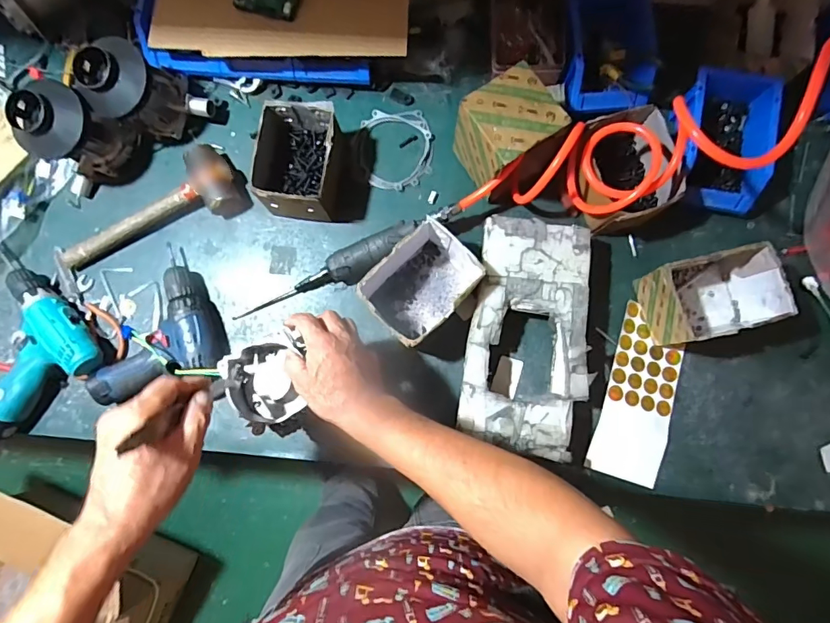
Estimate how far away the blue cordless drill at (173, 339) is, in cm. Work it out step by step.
Edges: (196, 271), (101, 405)
Actual size ≈ 23.6 cm
Size in the image = sqrt((196 - 101)^2 + (405 - 271)^2) = 164 px
Focal length ≈ 460 px
Distance from the camera = focal length * actual size / size in the image = 460 * 23.6 / 164 = 66.2 cm
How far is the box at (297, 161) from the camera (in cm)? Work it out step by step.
Edges: (297, 101), (297, 219)
Actual size ≈ 16.7 cm
Size in the image = 219 - 101 = 118 px
Distance from the camera = focal length * actual size / size in the image = 460 * 16.7 / 118 = 65.1 cm
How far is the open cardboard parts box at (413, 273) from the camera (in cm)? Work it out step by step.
Edges: (381, 321), (461, 242)
Actual size ≈ 15.5 cm
Size in the image = sqrt((461 - 381)^2 + (321 - 242)^2) = 112 px
Distance from the camera = focal length * actual size / size in the image = 460 * 15.5 / 112 = 63.7 cm
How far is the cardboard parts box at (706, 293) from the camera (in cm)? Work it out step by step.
Edges: (640, 311), (786, 276)
Actual size ≈ 20.1 cm
Size in the image = sqrt((786 - 640)^2 + (311 - 276)^2) = 150 px
Distance from the camera = focal length * actual size / size in the image = 460 * 20.1 / 150 = 61.6 cm
